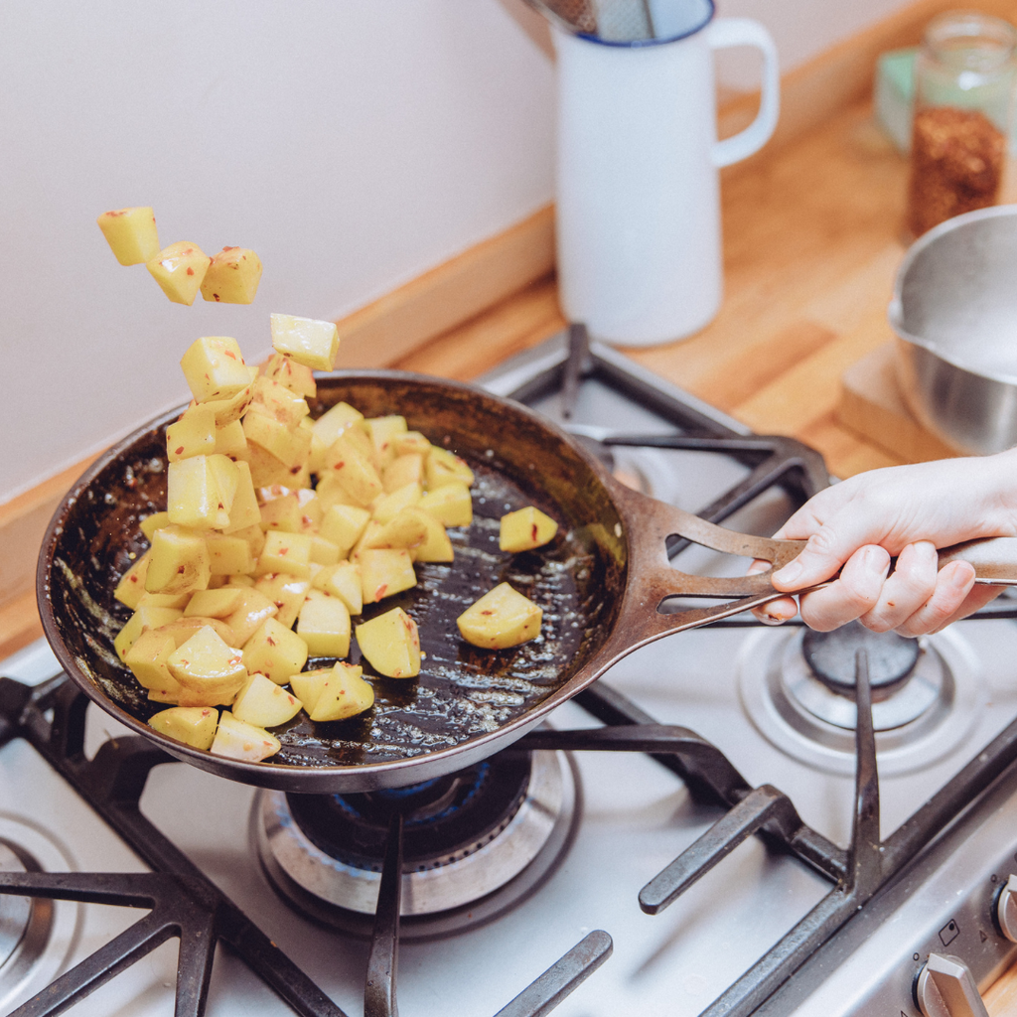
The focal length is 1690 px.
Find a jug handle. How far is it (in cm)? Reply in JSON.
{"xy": [768, 90], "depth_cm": 129.6}
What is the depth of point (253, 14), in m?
1.17
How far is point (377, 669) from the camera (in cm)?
102.1
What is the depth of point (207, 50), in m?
1.15
